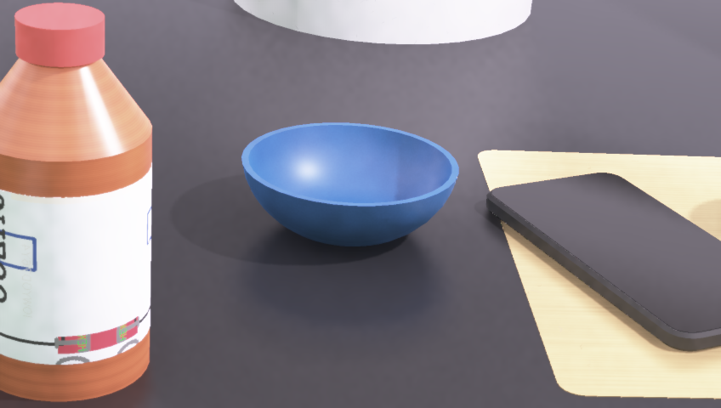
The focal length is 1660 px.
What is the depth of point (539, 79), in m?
0.943
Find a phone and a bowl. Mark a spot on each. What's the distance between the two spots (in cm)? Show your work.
Phone: at (624, 251), depth ≈ 71.6 cm
Bowl: at (349, 178), depth ≈ 76.9 cm
Gap in the image plane ≈ 12.3 cm
Depth gap = 76.9 − 71.6 = 5.3 cm
Total distance = √(gap in the image plane² + depth gap²) = √(12.3² + 5.3²) = 13.4 cm
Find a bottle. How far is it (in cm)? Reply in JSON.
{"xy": [71, 213], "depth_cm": 56.2}
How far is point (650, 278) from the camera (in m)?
0.693
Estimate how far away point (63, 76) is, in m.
0.559
